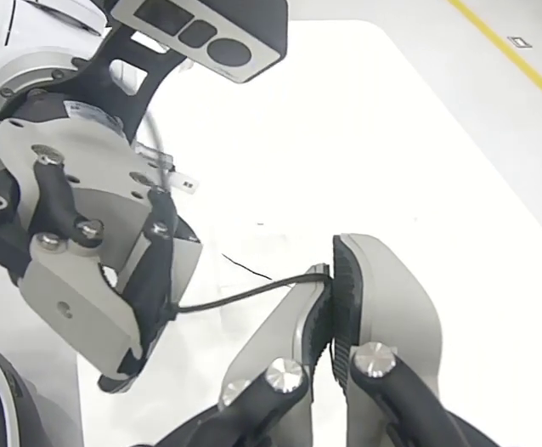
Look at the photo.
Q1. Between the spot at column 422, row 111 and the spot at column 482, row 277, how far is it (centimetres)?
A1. about 33.8cm

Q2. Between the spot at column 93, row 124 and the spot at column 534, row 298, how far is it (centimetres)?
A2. about 51.2cm

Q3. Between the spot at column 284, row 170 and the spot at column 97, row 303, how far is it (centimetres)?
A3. about 46.4cm

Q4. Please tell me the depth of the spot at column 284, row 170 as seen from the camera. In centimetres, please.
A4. about 57.9cm

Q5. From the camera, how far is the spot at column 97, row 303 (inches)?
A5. about 5.2in

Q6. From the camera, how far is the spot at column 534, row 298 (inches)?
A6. about 18.3in

